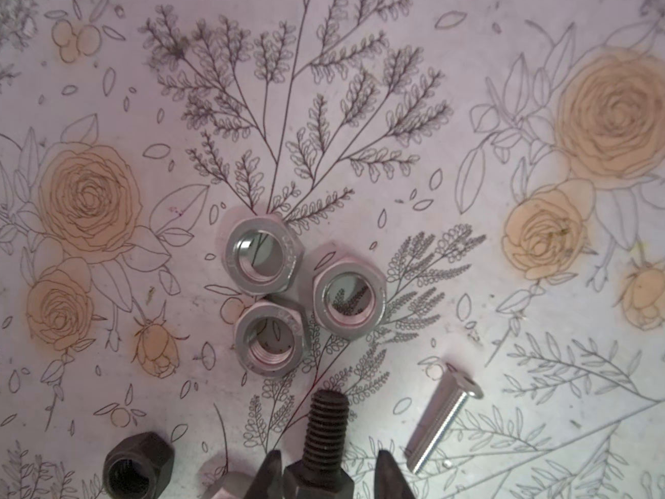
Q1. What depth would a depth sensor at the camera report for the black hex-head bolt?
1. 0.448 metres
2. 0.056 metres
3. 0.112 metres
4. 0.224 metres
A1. 3.

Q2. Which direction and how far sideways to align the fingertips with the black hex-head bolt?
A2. 0.003 metres left.

